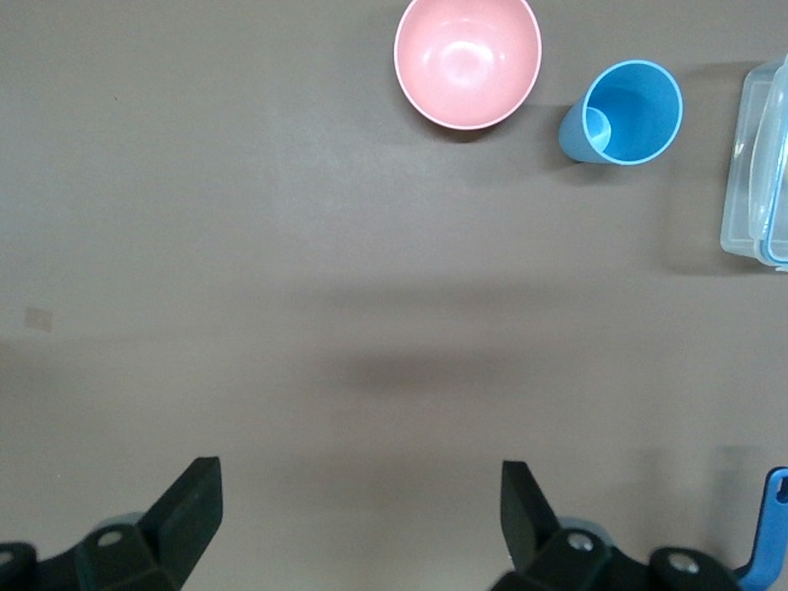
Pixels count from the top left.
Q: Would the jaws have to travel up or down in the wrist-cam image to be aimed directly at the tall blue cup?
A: up
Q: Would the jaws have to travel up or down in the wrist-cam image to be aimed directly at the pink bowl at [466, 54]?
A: up
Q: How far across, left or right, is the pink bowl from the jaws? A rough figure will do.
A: 8 cm right
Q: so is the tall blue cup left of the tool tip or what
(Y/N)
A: N
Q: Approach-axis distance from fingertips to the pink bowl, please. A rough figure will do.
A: 34 cm
